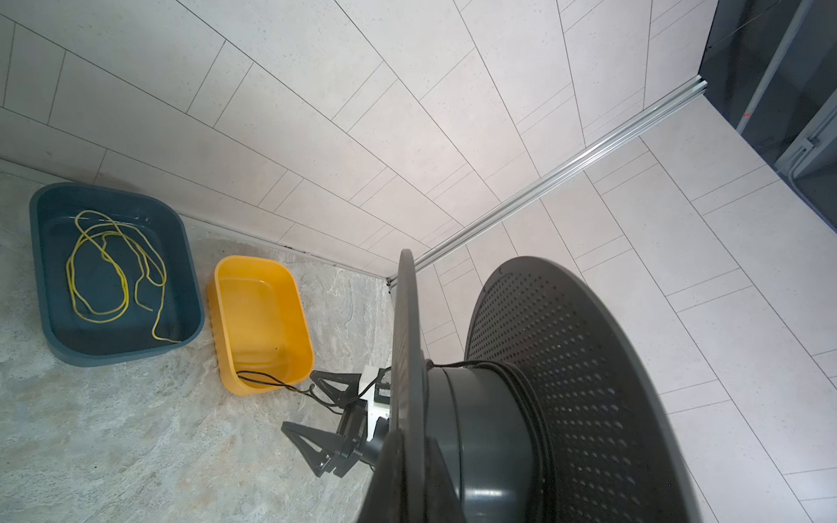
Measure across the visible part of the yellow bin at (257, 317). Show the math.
True size ≈ 16.9 cm
Edge pixels: (212, 330), (304, 314)
Size in pixels = √((304 - 212)² + (330 - 314)²) = 93 px
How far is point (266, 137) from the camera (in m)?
0.519
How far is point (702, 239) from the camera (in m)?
0.644
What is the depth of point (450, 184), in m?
0.759
